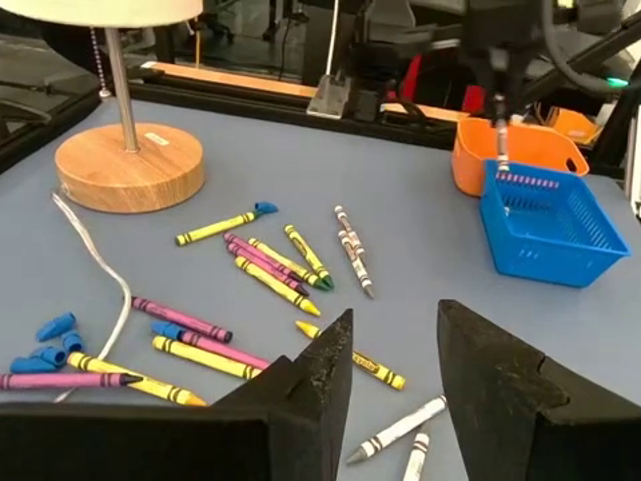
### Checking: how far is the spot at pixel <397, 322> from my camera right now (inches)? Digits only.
13.7

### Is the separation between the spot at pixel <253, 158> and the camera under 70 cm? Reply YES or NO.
YES.

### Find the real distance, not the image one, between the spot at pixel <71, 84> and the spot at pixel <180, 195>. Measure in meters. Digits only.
2.815

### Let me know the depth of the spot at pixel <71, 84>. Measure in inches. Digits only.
107.3

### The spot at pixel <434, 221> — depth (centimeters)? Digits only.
47.1

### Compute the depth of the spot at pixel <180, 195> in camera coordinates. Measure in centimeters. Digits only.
44.3

